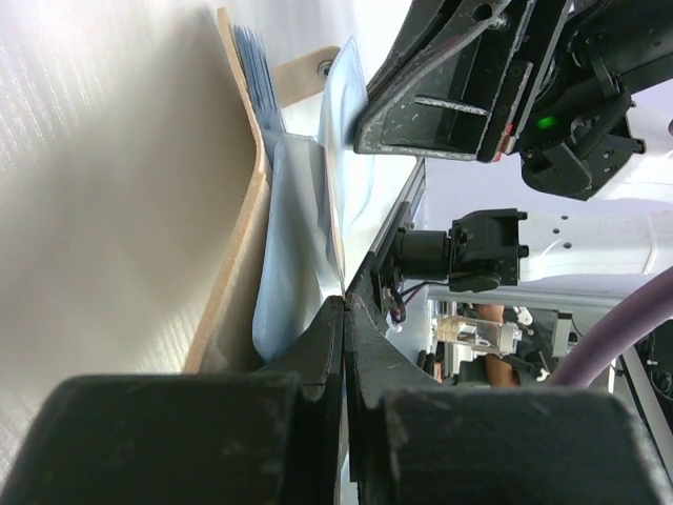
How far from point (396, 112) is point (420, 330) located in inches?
26.72

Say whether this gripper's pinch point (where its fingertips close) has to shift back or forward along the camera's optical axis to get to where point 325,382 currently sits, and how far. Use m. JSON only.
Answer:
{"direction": "back", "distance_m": 0.075}

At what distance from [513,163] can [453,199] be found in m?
0.125

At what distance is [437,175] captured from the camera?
787 millimetres

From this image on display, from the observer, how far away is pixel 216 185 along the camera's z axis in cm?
17.3

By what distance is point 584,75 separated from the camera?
0.252 metres

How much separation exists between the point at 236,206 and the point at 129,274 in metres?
0.066

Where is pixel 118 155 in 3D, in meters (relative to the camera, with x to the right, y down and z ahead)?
(-0.069, -0.030, 0.126)

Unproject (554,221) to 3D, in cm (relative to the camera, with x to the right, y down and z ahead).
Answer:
(22.7, -3.4, 43.6)

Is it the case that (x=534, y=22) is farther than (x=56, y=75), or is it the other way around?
(x=534, y=22)

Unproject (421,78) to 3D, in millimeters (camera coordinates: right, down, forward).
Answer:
(33, -72, 168)

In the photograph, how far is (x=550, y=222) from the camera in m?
0.437

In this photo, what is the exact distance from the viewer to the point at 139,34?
13.1cm

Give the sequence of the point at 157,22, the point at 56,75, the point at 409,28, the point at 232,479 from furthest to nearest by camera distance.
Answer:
the point at 409,28, the point at 157,22, the point at 56,75, the point at 232,479

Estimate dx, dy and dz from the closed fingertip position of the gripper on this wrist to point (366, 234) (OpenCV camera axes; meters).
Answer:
(0.024, -0.038, 0.262)

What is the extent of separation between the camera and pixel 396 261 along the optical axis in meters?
0.490

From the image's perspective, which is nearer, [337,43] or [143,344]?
[143,344]

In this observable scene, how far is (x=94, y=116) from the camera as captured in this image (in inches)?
4.61

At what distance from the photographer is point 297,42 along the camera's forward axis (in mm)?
240

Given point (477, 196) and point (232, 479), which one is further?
point (477, 196)

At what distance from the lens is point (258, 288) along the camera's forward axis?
10.3 centimetres

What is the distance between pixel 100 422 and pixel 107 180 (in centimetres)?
11.0

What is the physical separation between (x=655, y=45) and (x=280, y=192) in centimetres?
24.1

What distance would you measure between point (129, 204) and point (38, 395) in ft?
0.194

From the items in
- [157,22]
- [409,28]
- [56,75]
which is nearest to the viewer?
[56,75]

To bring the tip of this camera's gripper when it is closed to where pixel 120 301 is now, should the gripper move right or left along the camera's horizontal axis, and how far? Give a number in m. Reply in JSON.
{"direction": "left", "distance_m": 0.071}

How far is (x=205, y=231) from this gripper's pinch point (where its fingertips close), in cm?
6.6
